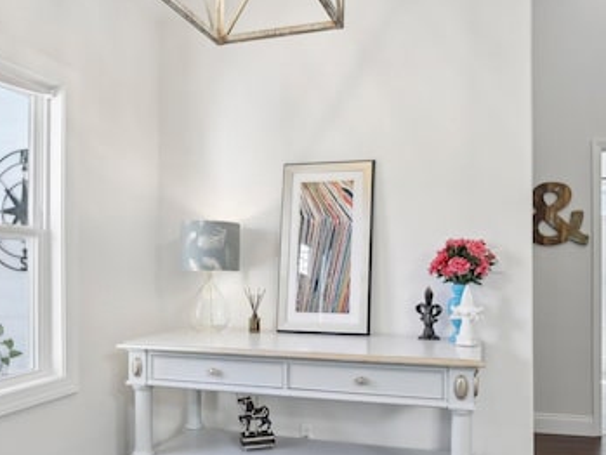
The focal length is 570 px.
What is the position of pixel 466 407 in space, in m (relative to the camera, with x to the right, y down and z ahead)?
(0.68, 0.75, 2.29)

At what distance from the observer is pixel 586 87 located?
4.17 meters

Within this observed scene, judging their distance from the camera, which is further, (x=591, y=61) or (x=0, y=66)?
(x=591, y=61)

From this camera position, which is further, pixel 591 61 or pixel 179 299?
pixel 591 61

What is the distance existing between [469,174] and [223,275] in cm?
153

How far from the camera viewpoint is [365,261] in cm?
302

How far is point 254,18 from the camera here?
341 cm

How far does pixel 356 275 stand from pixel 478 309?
71cm

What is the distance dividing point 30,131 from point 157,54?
107 centimetres

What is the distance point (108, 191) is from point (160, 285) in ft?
2.29

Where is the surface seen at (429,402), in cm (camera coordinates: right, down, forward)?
(54, 75, 235)

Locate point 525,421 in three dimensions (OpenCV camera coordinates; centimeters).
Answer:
(112, 98, 275)

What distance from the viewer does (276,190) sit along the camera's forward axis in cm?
328

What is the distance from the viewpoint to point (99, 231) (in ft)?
9.81

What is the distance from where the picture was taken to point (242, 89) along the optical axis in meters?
3.37

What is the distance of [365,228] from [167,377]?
49.7 inches

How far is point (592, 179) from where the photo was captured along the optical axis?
162 inches

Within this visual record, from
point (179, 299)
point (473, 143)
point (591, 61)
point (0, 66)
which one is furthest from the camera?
point (591, 61)

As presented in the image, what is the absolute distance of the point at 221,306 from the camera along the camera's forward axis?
3.26m

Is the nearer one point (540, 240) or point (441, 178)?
point (441, 178)

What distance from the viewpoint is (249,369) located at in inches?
103

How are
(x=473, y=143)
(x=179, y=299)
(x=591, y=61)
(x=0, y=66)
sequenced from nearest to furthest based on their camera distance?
(x=0, y=66), (x=473, y=143), (x=179, y=299), (x=591, y=61)

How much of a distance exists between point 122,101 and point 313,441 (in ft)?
6.95
